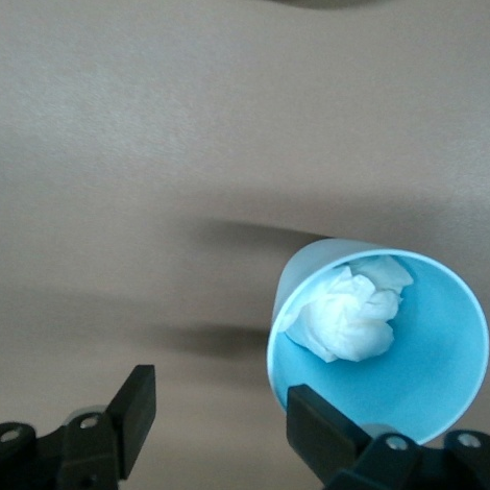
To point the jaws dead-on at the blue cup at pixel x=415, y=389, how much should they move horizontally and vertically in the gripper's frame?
right: 0.078 meters; up: 0.005 meters

